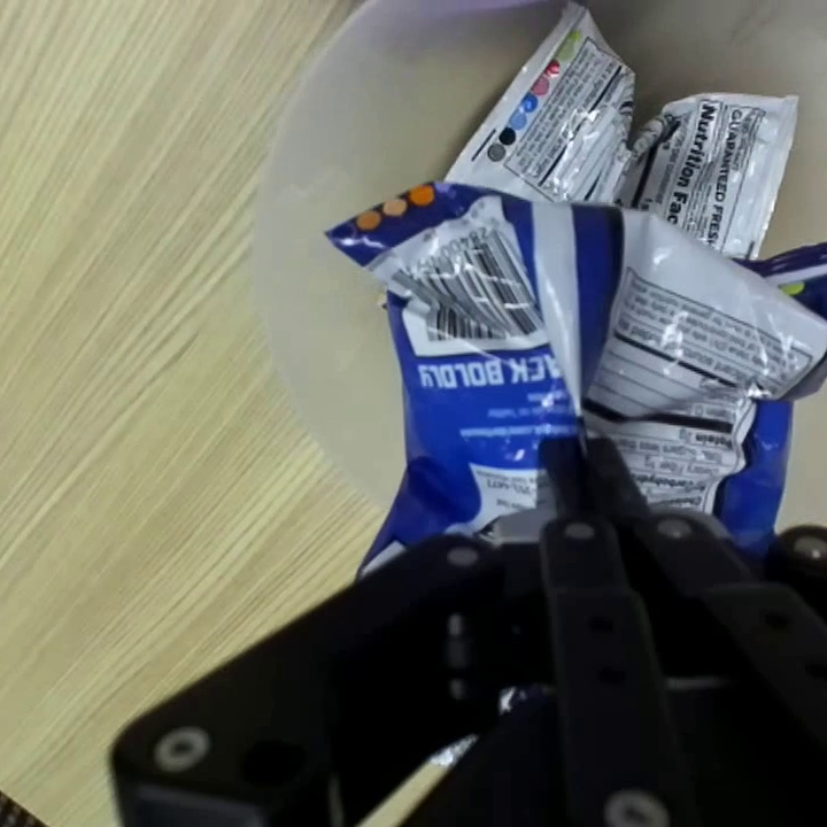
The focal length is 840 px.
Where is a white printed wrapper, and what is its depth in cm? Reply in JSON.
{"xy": [543, 153], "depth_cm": 28.2}
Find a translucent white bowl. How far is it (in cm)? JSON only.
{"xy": [411, 72], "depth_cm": 27.3}
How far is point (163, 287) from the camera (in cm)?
38.1
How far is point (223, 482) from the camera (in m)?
0.422
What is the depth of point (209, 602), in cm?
46.3
